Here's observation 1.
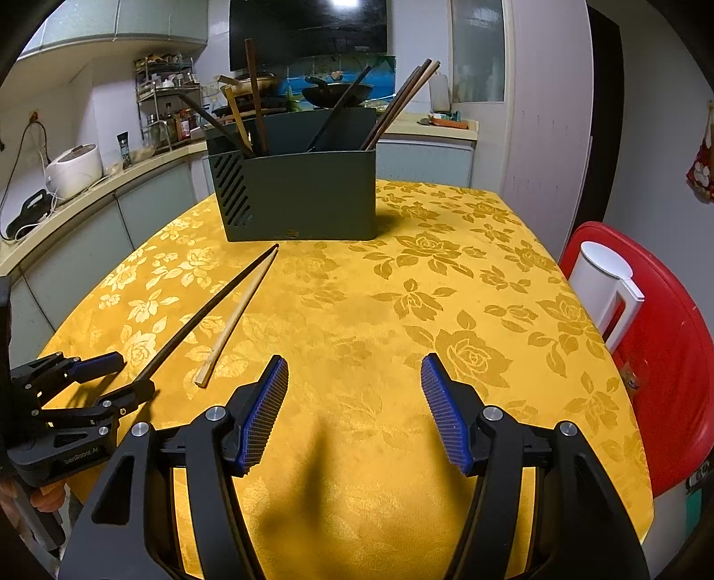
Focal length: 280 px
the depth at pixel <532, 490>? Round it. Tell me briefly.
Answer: It's roughly 0.10 meters from the lens.
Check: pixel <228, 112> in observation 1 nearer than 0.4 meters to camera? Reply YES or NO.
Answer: NO
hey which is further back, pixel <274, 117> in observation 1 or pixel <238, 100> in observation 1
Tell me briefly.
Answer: Farther: pixel <238, 100> in observation 1
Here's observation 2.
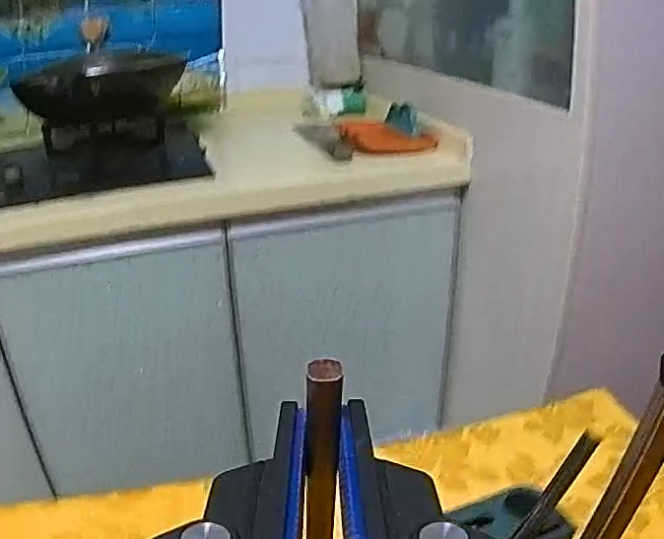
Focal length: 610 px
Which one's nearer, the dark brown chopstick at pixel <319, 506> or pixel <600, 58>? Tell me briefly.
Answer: The dark brown chopstick at pixel <319, 506> is in front.
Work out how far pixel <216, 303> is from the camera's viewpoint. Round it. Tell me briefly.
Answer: Maybe 0.90 meters.
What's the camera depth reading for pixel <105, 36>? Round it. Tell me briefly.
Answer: Looks like 0.94 meters.
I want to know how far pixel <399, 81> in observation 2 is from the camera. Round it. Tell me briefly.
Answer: That's 1.14 meters.
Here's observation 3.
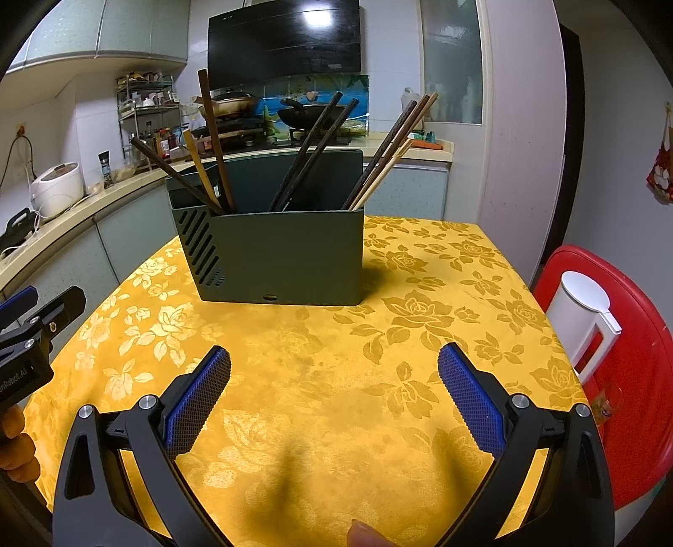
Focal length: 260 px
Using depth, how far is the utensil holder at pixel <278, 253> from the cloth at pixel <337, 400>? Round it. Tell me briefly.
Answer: Somewhere around 0.15 meters.
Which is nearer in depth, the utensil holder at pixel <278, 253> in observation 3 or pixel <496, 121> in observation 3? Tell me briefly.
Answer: The utensil holder at pixel <278, 253> in observation 3, I think.
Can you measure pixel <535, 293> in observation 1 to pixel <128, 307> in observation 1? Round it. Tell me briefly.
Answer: Straight line: 0.46 meters.
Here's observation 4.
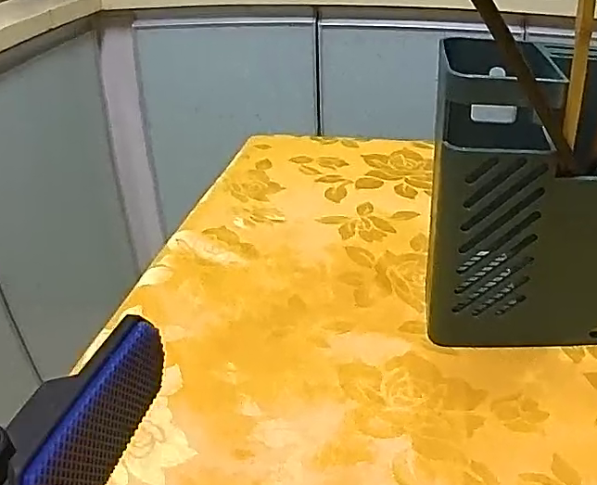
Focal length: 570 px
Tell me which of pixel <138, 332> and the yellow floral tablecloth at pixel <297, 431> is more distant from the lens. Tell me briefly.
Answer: The yellow floral tablecloth at pixel <297, 431> is the farther one.
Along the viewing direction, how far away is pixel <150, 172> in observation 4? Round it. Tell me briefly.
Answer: It's about 1.18 meters away.
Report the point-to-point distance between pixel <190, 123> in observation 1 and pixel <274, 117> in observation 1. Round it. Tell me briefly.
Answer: Looks like 1.35 meters.
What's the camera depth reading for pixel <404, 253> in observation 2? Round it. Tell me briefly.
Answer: 0.98 meters or so.
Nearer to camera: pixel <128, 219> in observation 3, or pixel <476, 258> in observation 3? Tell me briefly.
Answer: Pixel <476, 258> in observation 3.
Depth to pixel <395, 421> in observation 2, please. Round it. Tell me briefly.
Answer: The camera is 1.13 meters from pixel <395, 421> in observation 2.
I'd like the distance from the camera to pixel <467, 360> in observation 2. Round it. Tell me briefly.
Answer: Around 1.04 meters.
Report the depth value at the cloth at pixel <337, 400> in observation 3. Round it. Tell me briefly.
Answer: The camera is 0.19 meters from the cloth at pixel <337, 400> in observation 3.
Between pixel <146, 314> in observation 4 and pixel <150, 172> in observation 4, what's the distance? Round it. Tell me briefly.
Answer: Best guess: 0.86 meters.
